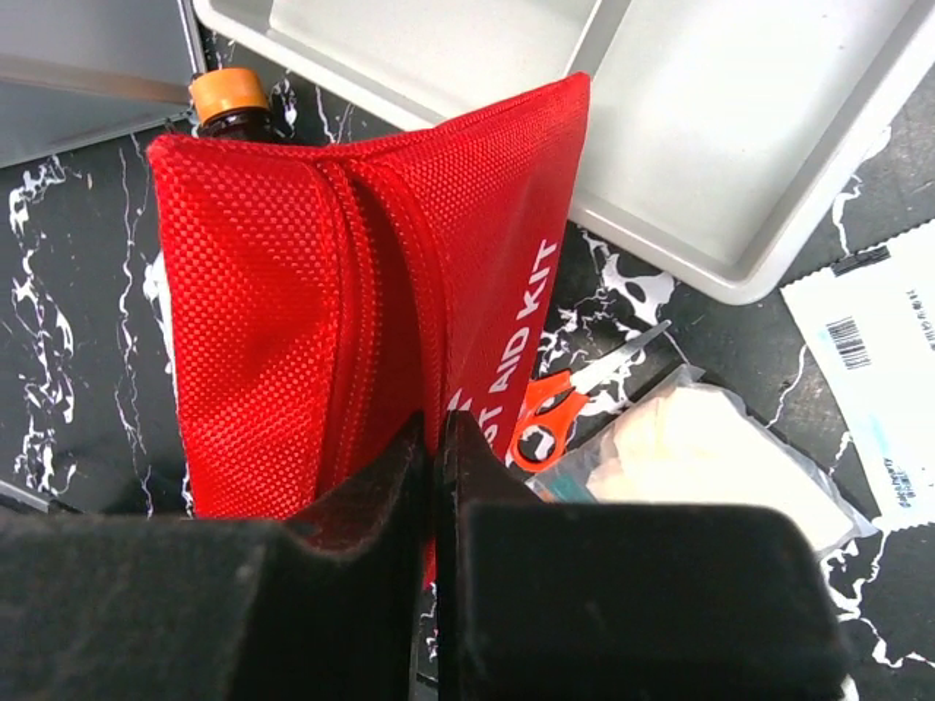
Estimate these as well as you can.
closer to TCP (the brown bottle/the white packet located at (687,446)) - the white packet
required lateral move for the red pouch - left
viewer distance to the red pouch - 10.1 centimetres
